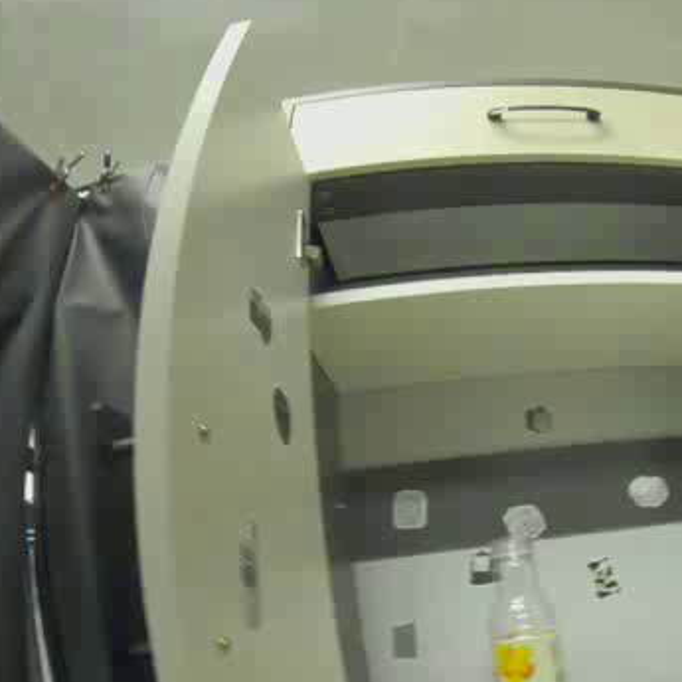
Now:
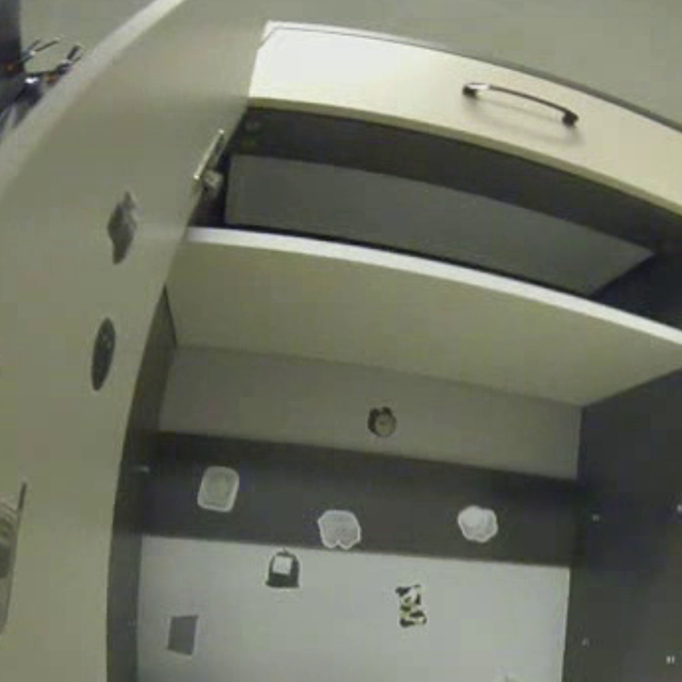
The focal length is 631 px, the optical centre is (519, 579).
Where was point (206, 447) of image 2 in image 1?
[389, 476]
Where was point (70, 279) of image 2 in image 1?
[239, 363]
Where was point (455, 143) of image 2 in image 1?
[502, 165]
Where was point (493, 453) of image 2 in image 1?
[646, 425]
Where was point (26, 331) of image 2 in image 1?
[221, 405]
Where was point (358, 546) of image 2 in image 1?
[545, 534]
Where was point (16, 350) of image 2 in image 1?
[222, 426]
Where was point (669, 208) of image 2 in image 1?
out of view
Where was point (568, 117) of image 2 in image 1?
[591, 114]
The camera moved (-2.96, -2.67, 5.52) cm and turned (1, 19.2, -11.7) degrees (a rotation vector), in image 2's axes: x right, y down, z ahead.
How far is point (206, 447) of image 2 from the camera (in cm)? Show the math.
Match in image 1: (389, 476)
Lens distortion: too large to triangulate
Depth ≈ 58.3 cm
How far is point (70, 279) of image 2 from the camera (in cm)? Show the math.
Match in image 1: (239, 363)
Lens distortion: too large to triangulate
Depth ≈ 15.9 cm
